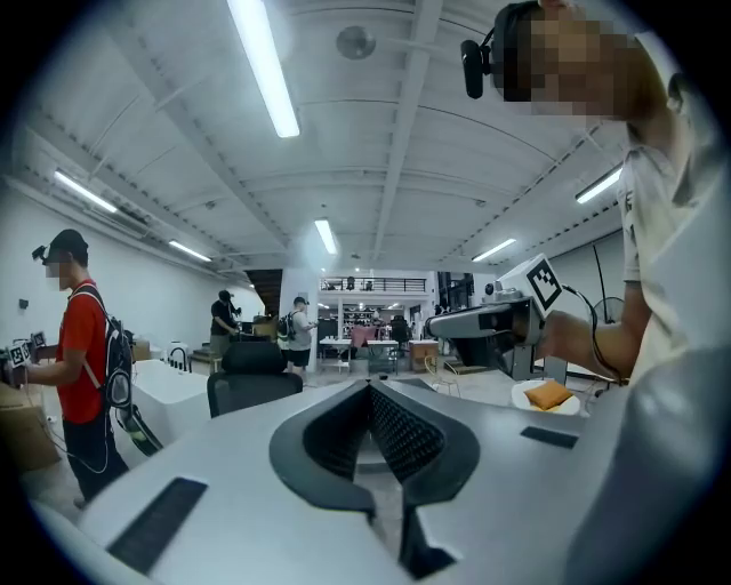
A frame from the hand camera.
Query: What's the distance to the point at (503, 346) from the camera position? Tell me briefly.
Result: Looks like 0.18 m.
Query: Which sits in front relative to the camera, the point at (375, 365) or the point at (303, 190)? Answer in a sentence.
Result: It's the point at (303, 190).
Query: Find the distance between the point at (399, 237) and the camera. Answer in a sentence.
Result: It's roughly 3.35 m from the lens.
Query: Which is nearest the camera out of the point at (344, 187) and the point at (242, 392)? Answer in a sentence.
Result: The point at (242, 392) is nearer the lens.
